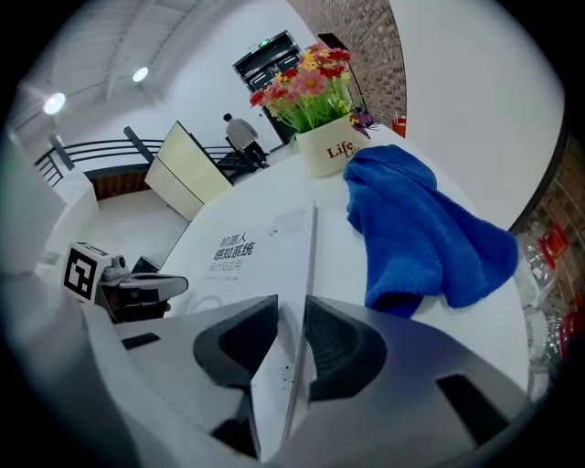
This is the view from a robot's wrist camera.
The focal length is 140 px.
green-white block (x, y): Not in view
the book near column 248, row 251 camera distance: 194 millimetres
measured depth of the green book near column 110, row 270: Can't see any green book
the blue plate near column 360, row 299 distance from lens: Can't see any blue plate
